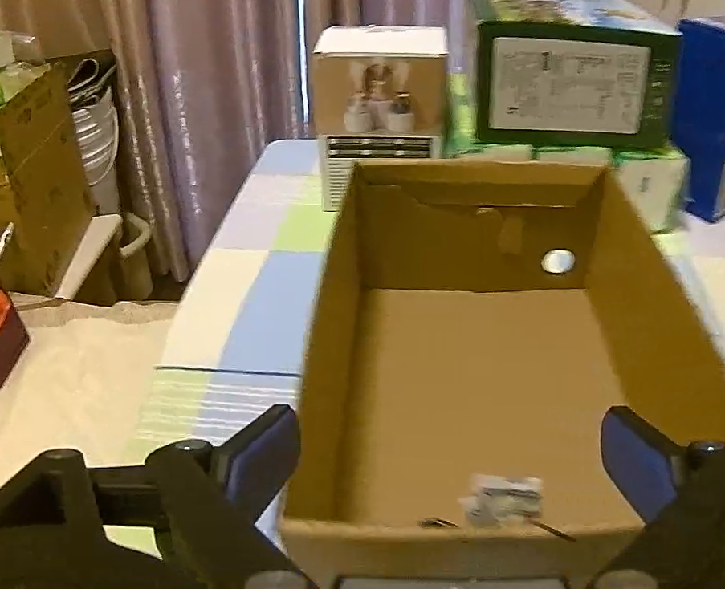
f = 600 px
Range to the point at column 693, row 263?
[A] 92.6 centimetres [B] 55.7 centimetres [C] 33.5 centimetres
B
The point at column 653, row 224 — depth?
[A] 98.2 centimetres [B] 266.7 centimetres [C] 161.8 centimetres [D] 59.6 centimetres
D
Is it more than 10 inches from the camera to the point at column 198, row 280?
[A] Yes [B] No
A
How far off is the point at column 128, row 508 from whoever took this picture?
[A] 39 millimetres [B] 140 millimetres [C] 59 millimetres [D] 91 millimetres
D
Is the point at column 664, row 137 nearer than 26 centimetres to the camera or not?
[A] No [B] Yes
A
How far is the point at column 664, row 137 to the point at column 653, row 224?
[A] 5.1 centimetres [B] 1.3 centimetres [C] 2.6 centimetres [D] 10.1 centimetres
D
